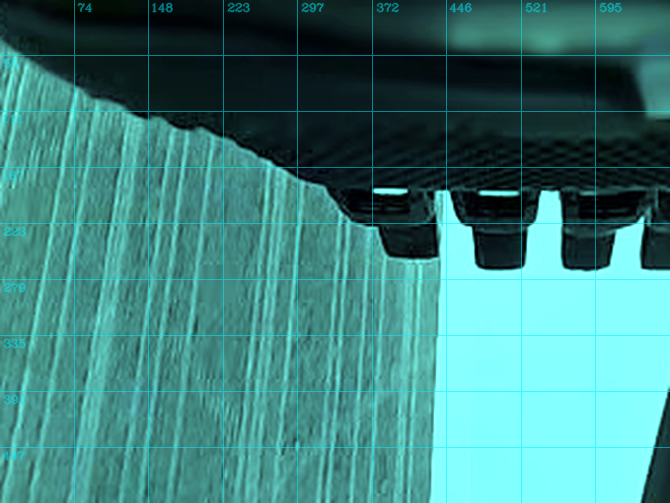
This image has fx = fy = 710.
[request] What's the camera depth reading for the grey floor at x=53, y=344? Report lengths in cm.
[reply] approximately 62.9 cm
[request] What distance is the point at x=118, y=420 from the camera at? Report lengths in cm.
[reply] approximately 61.8 cm
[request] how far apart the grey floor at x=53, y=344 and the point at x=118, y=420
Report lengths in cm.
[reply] approximately 7.4 cm
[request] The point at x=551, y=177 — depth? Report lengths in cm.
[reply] approximately 7.7 cm
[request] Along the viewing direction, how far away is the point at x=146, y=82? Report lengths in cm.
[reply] approximately 6.9 cm
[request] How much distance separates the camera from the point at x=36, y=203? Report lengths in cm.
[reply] approximately 66.3 cm
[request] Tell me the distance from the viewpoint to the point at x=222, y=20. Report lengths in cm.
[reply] approximately 6.0 cm
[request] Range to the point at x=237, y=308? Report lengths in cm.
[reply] approximately 66.8 cm
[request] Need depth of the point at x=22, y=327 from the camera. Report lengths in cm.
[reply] approximately 62.9 cm
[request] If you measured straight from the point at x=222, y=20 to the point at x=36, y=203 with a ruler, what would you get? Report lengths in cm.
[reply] approximately 64.0 cm
